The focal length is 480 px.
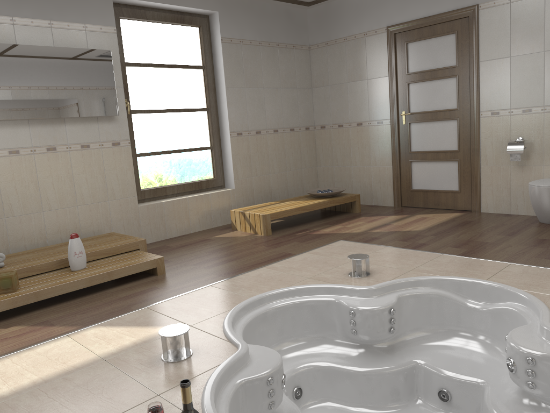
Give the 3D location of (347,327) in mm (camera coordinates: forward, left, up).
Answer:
(2977, -452, -754)

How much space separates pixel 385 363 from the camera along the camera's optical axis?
2876 millimetres

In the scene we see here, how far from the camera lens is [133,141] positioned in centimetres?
490

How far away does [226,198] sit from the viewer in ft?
18.3

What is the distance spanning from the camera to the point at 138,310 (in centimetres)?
298

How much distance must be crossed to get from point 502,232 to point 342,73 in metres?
2.96

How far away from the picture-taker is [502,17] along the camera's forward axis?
4663mm

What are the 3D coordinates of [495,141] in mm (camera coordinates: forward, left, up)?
(4904, -2270, 672)

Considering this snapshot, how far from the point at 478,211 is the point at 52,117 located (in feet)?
14.2

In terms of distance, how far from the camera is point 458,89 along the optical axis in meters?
5.10

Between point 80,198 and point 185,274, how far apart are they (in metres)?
1.44

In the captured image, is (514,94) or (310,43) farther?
(310,43)

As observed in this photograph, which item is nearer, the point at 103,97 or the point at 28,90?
the point at 28,90

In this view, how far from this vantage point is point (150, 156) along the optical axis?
5.08 metres

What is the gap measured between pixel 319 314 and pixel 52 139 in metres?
2.82

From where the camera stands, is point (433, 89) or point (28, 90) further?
point (433, 89)

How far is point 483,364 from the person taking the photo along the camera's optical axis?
277 cm

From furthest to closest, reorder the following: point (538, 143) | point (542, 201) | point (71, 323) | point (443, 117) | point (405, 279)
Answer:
point (443, 117)
point (538, 143)
point (542, 201)
point (405, 279)
point (71, 323)

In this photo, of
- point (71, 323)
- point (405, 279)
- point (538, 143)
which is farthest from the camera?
point (538, 143)

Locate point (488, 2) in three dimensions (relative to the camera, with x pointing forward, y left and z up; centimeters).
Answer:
(473, -212, 202)

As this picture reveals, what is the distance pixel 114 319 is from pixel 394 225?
2974mm

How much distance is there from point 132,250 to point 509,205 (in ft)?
12.3

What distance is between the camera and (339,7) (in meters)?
5.99
